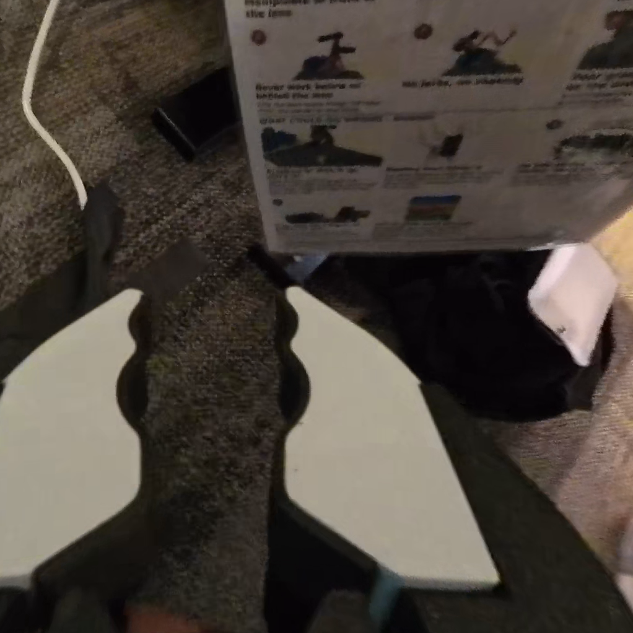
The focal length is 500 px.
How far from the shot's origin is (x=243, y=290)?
24.47 inches

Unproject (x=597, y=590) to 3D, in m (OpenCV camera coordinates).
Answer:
(0.032, 0.033, 0.068)

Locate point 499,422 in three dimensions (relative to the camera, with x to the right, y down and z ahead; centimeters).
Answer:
(24.8, 15.6, 78.9)

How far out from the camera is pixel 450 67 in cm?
29.3

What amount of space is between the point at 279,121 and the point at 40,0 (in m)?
0.508

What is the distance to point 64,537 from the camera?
6.0 cm

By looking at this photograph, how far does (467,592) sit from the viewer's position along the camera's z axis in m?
0.065

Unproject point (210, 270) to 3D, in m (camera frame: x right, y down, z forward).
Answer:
(-0.139, -0.056, 0.605)

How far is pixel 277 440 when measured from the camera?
587mm

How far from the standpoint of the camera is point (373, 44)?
0.276 metres

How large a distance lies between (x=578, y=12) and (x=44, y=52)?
58.0 cm

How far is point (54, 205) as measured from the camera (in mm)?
526

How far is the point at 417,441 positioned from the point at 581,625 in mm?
30

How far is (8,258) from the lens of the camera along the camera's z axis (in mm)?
483

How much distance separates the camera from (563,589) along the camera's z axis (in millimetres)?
67
